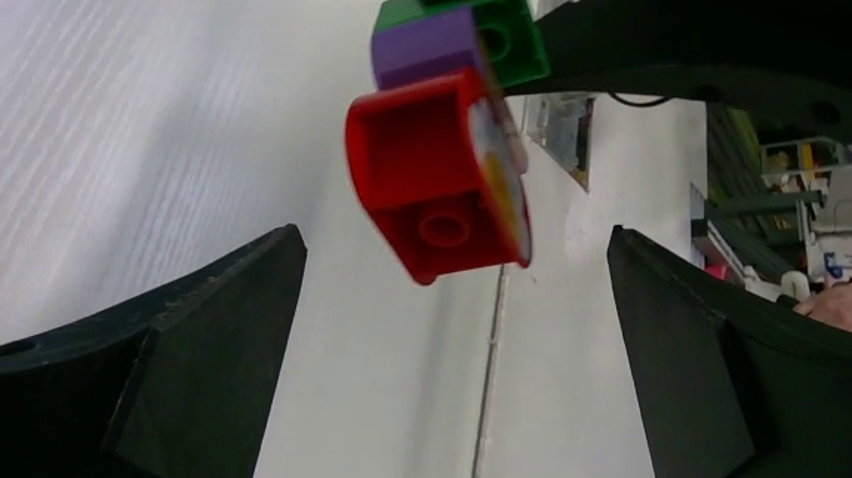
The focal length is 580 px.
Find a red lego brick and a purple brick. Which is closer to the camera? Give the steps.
Red lego brick: pixel (433, 169), depth ≈ 13.9 cm
Purple brick: pixel (433, 46), depth ≈ 16.3 cm
Depths: 13.9 < 16.3
Closer to the camera: red lego brick
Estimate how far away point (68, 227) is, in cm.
21.9
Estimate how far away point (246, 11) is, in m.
0.299
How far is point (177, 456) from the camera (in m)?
0.089
